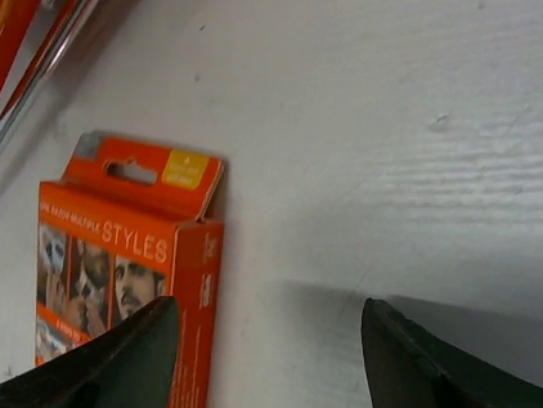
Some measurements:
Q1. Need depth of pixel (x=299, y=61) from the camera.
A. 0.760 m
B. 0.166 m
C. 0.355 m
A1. B

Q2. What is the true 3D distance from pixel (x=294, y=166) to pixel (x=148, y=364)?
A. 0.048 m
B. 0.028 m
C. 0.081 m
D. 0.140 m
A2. C

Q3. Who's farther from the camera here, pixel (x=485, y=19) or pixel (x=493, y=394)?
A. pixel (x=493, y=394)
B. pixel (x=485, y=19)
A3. B

